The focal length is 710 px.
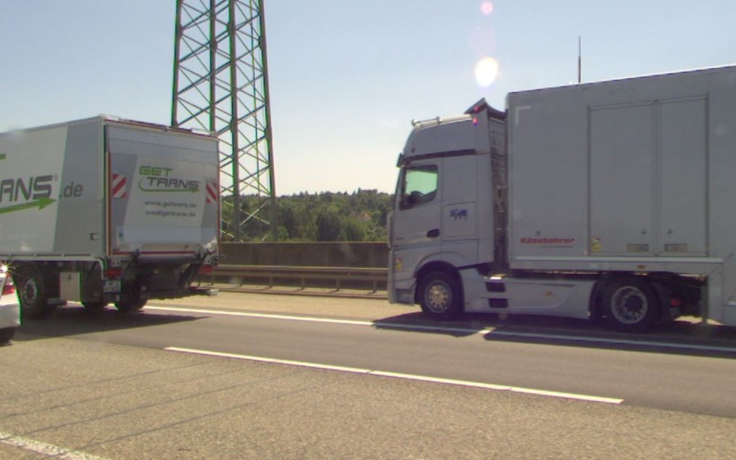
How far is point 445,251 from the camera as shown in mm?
13351

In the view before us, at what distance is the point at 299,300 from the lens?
1900cm

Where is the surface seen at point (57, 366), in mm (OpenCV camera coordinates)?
(-3763, 1607, 9262)

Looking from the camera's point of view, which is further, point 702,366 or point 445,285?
point 445,285

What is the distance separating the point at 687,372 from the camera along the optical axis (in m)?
7.81

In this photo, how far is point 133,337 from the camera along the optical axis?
11756 mm

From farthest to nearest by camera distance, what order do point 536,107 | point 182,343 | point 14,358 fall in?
point 536,107, point 182,343, point 14,358

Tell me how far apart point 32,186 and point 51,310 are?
2383mm

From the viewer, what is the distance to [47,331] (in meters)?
12.8

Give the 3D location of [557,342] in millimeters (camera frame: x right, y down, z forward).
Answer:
(2852, 1634, 10446)

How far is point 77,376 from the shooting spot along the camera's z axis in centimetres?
839

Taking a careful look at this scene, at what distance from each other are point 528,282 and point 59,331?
8.08 metres

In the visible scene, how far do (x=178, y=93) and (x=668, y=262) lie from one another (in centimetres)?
5470

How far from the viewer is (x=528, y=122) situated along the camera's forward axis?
1233 cm

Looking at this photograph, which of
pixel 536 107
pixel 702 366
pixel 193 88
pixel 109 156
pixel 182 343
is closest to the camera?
pixel 702 366

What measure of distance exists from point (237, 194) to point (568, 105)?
159ft

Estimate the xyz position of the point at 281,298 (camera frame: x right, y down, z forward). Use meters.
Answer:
(-2.27, 1.78, 19.63)

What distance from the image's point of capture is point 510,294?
12493mm

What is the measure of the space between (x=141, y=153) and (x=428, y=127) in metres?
5.38

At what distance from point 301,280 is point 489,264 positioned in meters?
10.7

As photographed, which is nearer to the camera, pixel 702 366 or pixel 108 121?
pixel 702 366

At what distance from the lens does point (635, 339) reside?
1064 cm

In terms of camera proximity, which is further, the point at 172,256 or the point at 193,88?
the point at 193,88
